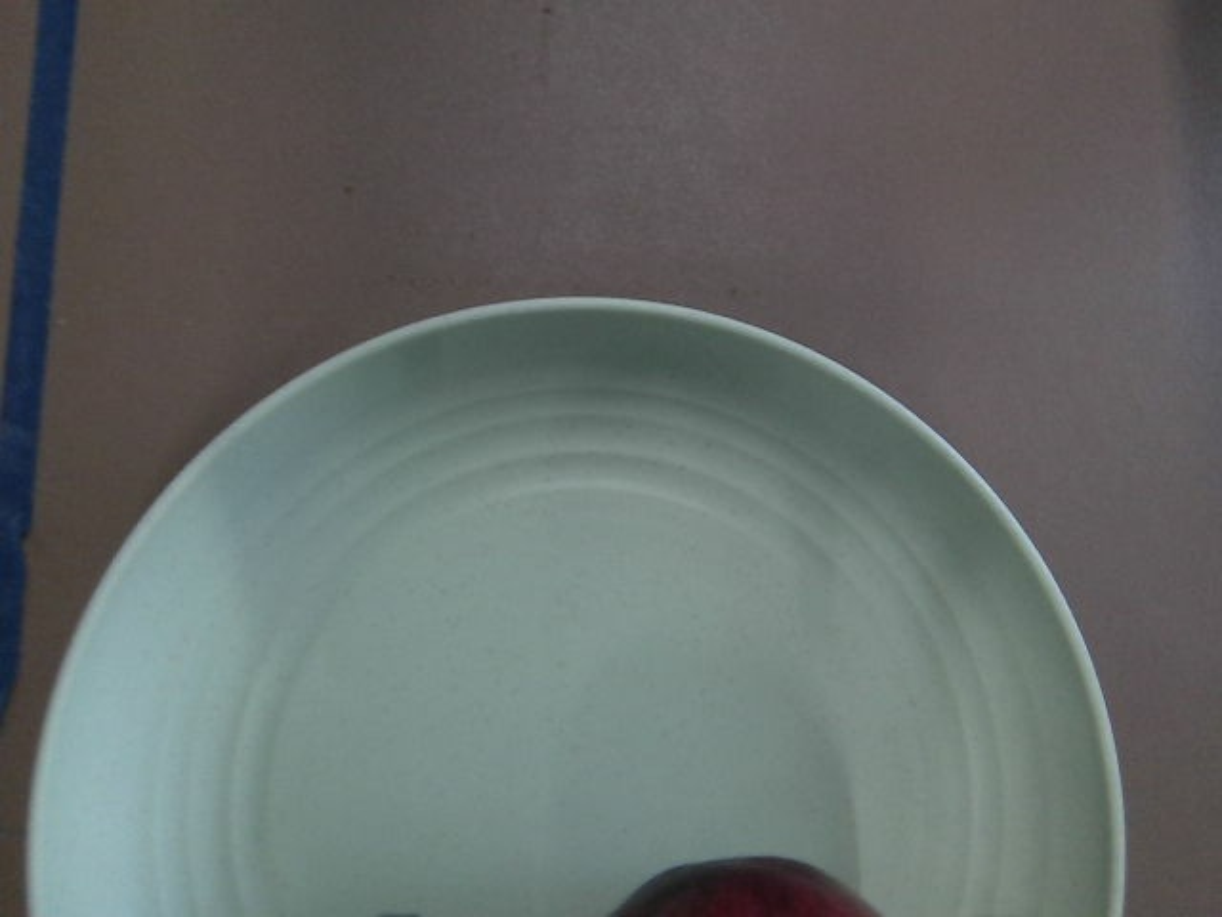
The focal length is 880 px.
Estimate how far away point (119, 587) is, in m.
0.184
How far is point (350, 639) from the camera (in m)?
0.207
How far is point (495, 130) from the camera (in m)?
0.228
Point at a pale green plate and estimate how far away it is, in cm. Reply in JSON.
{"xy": [558, 600], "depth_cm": 21.0}
